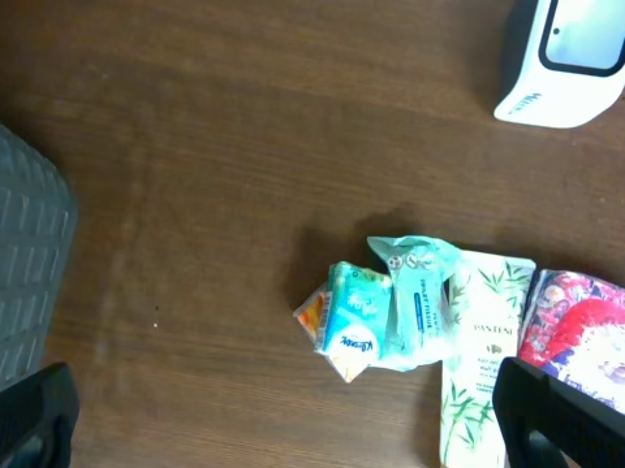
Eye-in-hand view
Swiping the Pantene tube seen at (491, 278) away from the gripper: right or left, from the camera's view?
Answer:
right
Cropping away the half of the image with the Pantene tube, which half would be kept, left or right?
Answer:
left
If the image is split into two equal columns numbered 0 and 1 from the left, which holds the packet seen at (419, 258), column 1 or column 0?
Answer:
column 1
